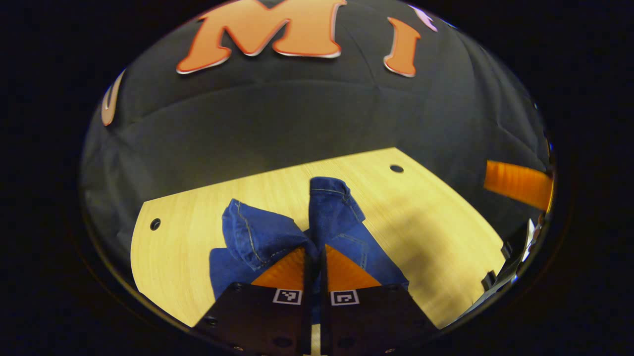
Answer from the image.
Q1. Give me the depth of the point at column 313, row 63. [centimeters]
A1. roughly 26.7 centimeters

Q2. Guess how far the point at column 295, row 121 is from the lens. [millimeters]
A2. roughly 382 millimeters

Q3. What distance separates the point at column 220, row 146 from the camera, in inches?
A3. roughly 13.6 inches

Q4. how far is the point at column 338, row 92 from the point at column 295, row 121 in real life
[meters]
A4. roughly 0.148 meters

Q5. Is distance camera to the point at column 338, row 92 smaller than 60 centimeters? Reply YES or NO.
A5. YES

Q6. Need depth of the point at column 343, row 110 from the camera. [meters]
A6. roughly 0.410 meters

